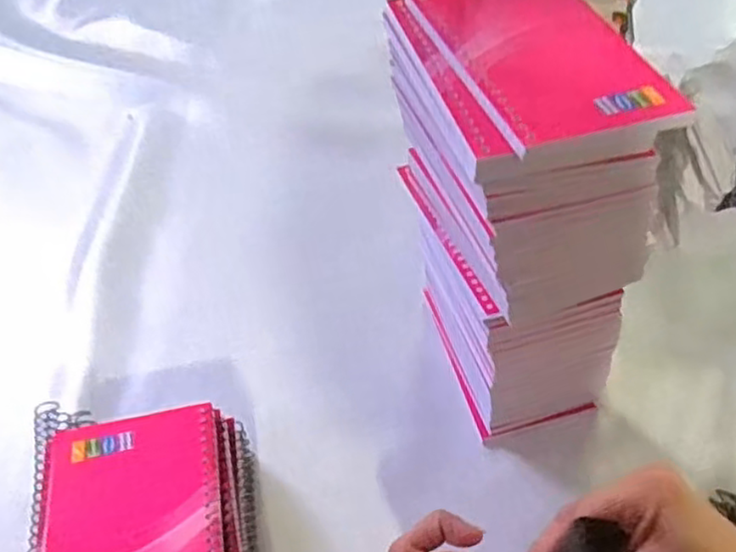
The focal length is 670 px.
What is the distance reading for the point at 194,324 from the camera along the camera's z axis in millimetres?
512

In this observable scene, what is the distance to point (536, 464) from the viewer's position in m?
0.397

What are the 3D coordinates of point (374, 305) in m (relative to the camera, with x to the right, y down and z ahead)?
(0.008, 0.025, 0.509)

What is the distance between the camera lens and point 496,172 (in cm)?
27.1

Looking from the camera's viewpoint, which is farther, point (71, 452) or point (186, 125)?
point (186, 125)

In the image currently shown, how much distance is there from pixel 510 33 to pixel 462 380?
0.722ft

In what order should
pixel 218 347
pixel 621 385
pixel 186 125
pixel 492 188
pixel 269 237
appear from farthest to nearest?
pixel 186 125
pixel 269 237
pixel 218 347
pixel 621 385
pixel 492 188

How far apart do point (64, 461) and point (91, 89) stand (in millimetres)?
444

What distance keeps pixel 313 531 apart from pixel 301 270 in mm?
216

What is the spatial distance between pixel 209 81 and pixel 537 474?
1.643 ft

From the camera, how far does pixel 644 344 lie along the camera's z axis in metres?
0.447

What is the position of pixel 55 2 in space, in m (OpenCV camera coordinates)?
(-0.324, -0.283, 0.854)

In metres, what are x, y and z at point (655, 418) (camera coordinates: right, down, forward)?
(0.188, 0.093, 0.408)

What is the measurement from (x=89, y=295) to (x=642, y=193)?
404 mm

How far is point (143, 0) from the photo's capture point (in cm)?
85.2

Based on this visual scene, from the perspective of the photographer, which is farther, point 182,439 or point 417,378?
point 417,378

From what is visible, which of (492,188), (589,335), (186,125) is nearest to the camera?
(492,188)

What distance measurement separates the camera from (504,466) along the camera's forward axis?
1.312ft

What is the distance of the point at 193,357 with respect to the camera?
489 millimetres

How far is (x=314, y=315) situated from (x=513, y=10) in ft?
0.847

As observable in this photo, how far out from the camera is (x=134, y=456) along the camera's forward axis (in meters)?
0.372

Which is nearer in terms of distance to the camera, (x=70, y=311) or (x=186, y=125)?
(x=70, y=311)

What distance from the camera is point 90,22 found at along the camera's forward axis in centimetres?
81.8
